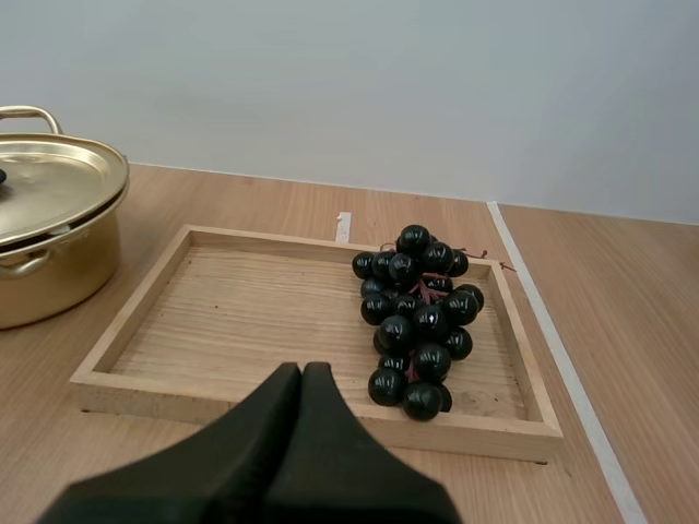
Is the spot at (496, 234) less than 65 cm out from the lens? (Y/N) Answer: Y
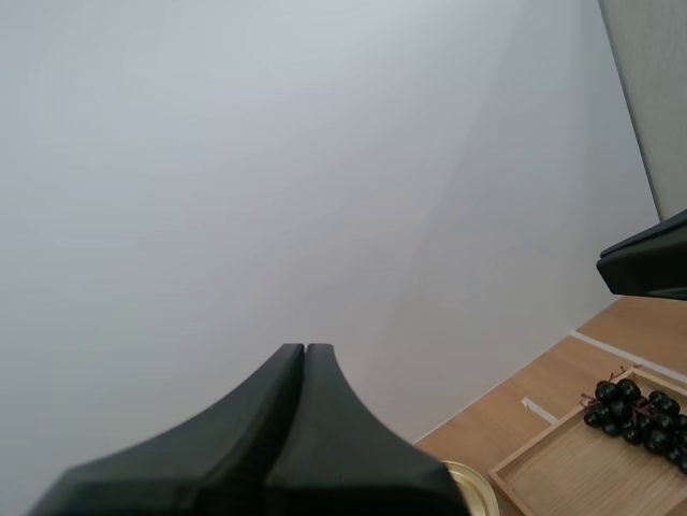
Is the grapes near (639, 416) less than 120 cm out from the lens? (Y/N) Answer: Y
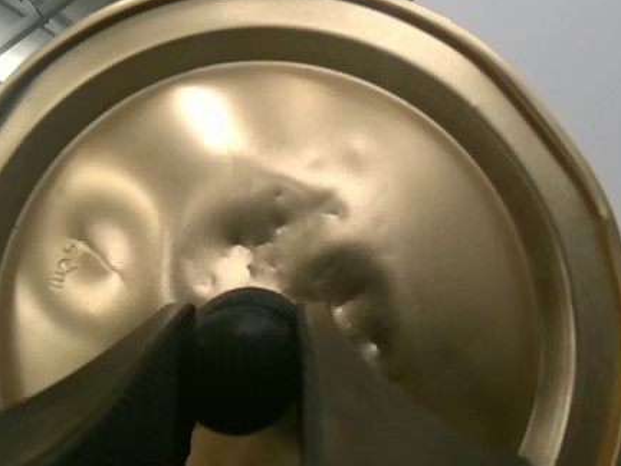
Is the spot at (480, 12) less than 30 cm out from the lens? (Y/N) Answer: N
